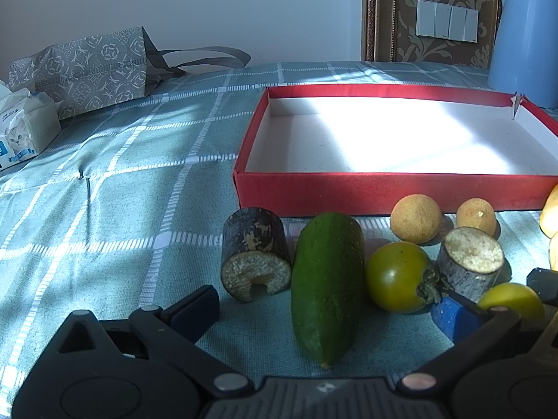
**which direction in depth does the green tomato near (398, 276) travel to get to the pale blue electric kettle: farther from the camera or closer to it?
a. farther
b. closer**
a. farther

**The shallow red tray near (335, 192) stays put while the pale blue electric kettle is moved to it. Is that move closer to the camera or farther from the camera?
a. closer
b. farther**
a. closer

**To get the whole dark green cucumber over to the shallow red tray near (335, 192), would it have to move closer to the camera or farther from the camera?
a. farther
b. closer**
a. farther

**Which vertical direction in the frame gets the shallow red tray near (335, 192) over to the dark-skinned sugarcane stub near (256, 257)?
a. up
b. down**
b. down

**which direction in depth does the pale blue electric kettle travel to get to the dark-skinned sugarcane stub near (256, 257): farther from the camera or closer to it?
a. closer
b. farther**
a. closer

**If the whole dark green cucumber were slid to the patterned grey gift bag near (86, 70), which way would it move in the image, down or up?
a. down
b. up**
b. up

**The patterned grey gift bag near (86, 70) won't move. To reach it, does the green tomato near (398, 276) go up or down in the image?
a. down
b. up**
b. up

**Direction in the image for moving the shallow red tray near (335, 192) to the pale blue electric kettle? Pick up or down.
a. up
b. down**
a. up

